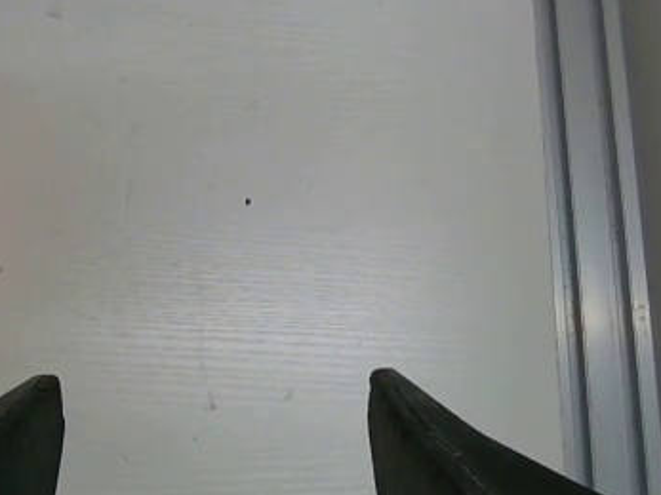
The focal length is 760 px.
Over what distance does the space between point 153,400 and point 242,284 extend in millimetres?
73

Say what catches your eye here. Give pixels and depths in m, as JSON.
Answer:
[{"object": "aluminium rail", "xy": [591, 153], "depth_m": 0.450}]

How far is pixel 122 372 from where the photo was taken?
35.5cm

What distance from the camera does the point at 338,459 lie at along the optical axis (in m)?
0.36

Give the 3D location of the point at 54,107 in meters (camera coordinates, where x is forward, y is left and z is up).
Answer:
(0.381, 0.143, 0.073)

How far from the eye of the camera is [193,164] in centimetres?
38.8

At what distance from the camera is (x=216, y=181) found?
0.39 meters

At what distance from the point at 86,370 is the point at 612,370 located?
0.28 metres

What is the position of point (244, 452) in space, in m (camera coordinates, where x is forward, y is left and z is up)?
(0.357, 0.041, -0.099)

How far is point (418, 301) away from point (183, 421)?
134 millimetres

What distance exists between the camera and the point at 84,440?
1.125 ft

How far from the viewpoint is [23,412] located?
0.380 feet

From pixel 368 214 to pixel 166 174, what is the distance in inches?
4.21

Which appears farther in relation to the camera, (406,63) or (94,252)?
(406,63)

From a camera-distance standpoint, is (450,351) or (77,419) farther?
(450,351)

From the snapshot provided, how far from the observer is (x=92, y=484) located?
1.111ft

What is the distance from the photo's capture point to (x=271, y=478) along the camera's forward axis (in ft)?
1.17

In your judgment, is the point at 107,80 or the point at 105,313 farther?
the point at 107,80
